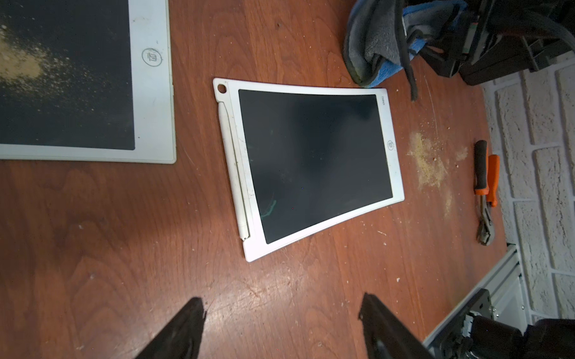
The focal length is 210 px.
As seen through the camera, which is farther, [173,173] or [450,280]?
[450,280]

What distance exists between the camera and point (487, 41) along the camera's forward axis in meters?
0.234

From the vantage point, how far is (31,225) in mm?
130

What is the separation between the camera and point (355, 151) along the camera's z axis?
0.911ft

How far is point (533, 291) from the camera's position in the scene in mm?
530

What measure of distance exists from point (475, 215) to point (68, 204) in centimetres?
62.0

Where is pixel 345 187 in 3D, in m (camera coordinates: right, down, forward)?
(0.071, 0.010, 0.264)

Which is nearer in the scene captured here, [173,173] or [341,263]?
[173,173]

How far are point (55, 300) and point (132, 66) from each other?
158 mm

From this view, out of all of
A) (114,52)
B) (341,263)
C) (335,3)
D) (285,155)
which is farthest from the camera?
(335,3)

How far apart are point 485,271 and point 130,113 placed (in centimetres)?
65.0

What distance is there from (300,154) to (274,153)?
0.031 m

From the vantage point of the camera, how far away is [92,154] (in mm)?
146

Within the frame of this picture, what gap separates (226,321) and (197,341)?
11.4cm

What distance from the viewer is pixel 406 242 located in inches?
12.68

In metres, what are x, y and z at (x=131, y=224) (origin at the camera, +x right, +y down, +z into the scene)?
(-0.115, 0.031, 0.155)

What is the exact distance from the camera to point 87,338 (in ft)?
0.454

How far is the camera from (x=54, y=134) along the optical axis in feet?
0.451

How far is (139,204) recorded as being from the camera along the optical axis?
0.521ft

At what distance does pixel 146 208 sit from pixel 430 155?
41.5 centimetres

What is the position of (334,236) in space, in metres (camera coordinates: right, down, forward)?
(0.055, 0.063, 0.251)

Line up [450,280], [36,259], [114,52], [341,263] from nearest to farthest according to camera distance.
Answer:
[36,259] → [114,52] → [341,263] → [450,280]

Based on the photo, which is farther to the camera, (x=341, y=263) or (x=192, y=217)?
(x=341, y=263)
